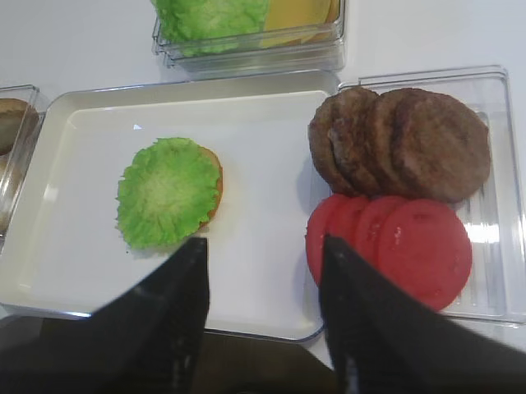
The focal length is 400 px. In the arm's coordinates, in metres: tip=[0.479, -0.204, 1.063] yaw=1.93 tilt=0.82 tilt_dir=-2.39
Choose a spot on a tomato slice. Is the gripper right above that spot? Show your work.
Tomato slice: pixel (424, 245)
Spot straight below the gripper: (372, 310)
Offset right in the image ≈ 0.047 m
Offset up in the image ≈ 0.044 m
Image right, in the arm's axes = (cos(yaw), sin(yaw)) = (cos(1.93), sin(1.93)) = (-0.352, 0.936)
Image up, in the arm's axes = (-sin(yaw), cos(yaw)) = (-0.936, -0.352)
Move = offset right · image right + offset up · image up = 0.047 · (-0.352, 0.936) + 0.044 · (-0.936, -0.352) = (-0.058, 0.029) m
Goal = tip + move = (0.479, -0.204) + (-0.058, 0.029) = (0.421, -0.175) m
Length of the move = √((-0.058)² + 0.029²) = 0.065 m
Lined up (within 0.02 m)? 0.065 ≥ 0.02, so no
